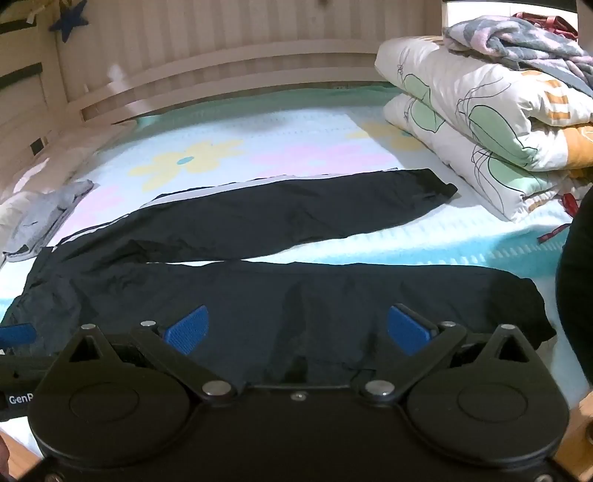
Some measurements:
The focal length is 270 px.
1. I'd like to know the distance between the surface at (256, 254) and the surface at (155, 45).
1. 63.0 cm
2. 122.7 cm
2
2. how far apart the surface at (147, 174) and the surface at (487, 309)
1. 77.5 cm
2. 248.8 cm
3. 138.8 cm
1
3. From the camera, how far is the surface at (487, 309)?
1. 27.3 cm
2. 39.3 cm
1
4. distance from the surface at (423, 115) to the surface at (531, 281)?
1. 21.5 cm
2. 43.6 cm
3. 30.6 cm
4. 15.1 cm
2
